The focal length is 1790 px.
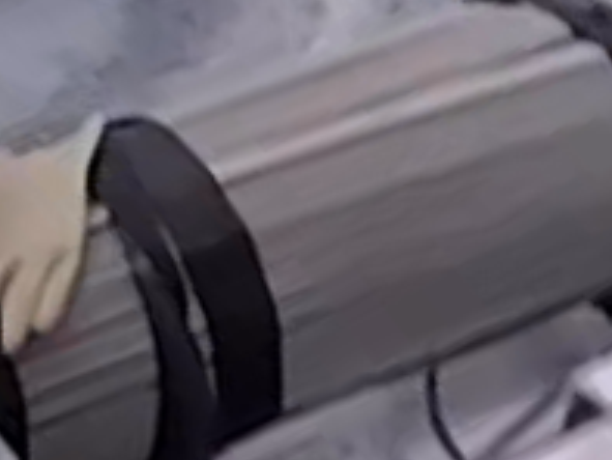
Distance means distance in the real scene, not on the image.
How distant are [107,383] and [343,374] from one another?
17.9 cm

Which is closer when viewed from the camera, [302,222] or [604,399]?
[604,399]

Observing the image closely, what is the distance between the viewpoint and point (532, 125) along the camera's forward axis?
1214mm

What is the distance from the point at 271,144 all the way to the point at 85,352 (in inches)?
7.66

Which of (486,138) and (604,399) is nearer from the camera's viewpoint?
(604,399)

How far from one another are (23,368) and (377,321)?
254mm

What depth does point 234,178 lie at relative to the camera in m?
1.14

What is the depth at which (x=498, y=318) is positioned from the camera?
1.23 metres

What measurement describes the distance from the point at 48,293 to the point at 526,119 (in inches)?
14.42

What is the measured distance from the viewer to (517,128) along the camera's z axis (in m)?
1.21

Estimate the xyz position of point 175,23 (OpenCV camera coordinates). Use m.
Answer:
(-0.157, -0.249, 2.174)

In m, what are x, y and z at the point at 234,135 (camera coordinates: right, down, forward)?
(-0.046, -0.061, 1.156)

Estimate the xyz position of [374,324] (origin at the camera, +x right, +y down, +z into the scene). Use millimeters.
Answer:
(45, 62, 1180)

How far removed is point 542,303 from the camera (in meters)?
1.25

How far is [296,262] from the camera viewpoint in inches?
44.80

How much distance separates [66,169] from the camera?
115.8 cm

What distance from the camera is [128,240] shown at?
1.08 meters

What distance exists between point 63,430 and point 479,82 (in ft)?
1.26

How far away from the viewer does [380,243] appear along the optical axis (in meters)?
1.17

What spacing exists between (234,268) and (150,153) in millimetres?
93

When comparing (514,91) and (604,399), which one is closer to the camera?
(604,399)
